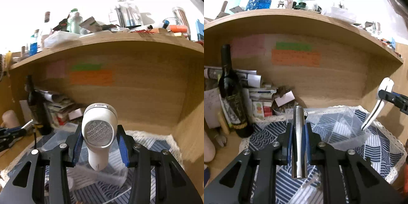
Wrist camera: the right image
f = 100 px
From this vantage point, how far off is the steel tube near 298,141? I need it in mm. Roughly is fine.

105

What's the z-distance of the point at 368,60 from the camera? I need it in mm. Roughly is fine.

426

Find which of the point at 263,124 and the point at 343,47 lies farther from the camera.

point at 343,47

